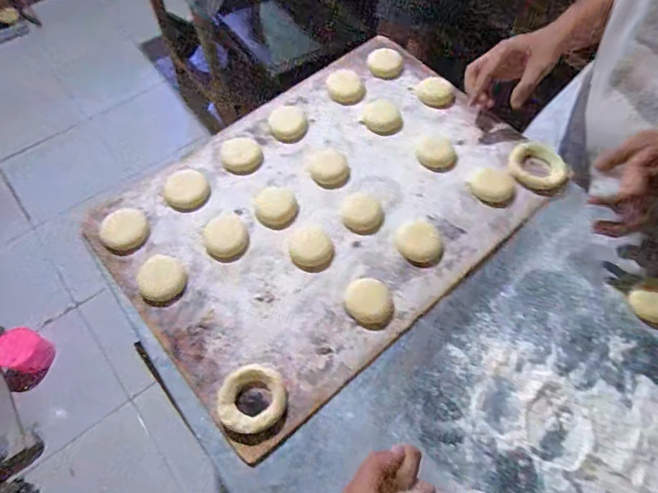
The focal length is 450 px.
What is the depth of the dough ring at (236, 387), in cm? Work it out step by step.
Endpoints: (251, 364), (251, 435)
True span ≈ 7.9 cm
Span in pixels = 435 - 364 = 71 px
Depth = focal length × true span / span in pixels = 450 × 7.9 / 71 = 50.1 cm
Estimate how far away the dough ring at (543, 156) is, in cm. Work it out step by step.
Endpoints: (507, 166), (567, 166)
True span ≈ 8.8 cm
Span in pixels = 567 - 507 = 60 px
Depth = focal length × true span / span in pixels = 450 × 8.8 / 60 = 66.0 cm
